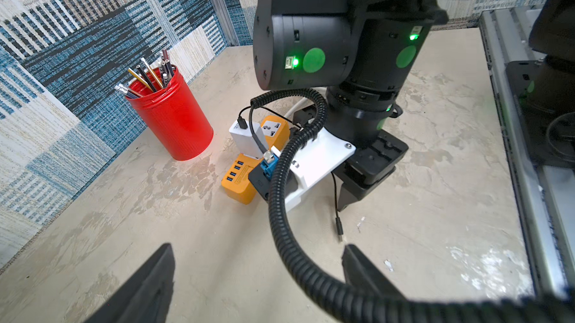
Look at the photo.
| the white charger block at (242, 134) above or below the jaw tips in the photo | above |
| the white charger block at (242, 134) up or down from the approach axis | down |
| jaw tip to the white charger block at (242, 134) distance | 24.1 cm |
